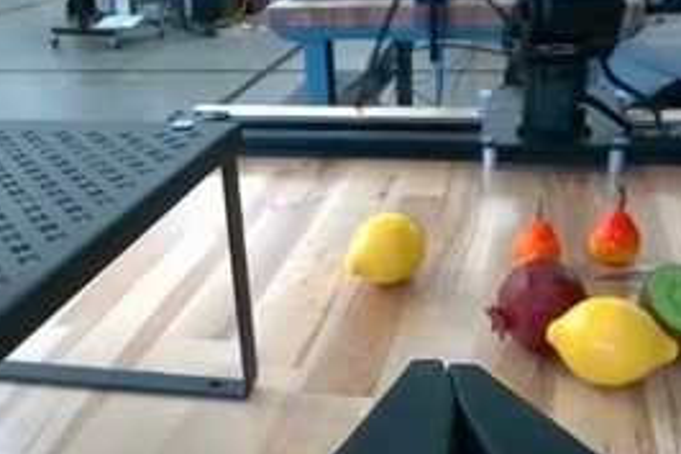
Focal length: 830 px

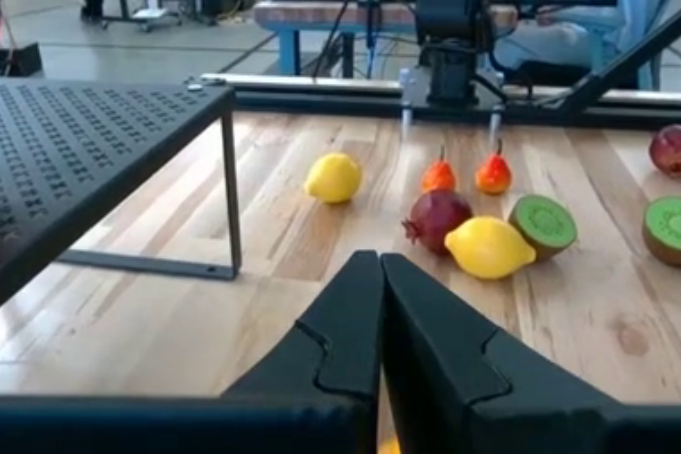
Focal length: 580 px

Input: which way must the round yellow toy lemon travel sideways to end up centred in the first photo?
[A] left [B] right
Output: A
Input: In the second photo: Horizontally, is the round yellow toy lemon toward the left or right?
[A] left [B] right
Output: B
